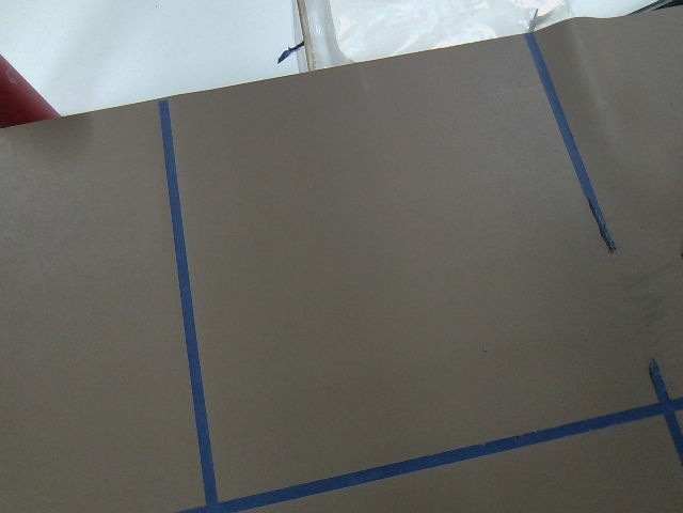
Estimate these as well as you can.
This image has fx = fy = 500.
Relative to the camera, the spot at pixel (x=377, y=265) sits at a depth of 471 millimetres.
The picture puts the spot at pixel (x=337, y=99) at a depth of 520 millimetres.
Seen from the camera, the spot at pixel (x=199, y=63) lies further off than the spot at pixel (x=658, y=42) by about 92 millimetres.
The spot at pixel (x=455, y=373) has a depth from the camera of 443 millimetres.
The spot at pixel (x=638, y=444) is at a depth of 426 millimetres.
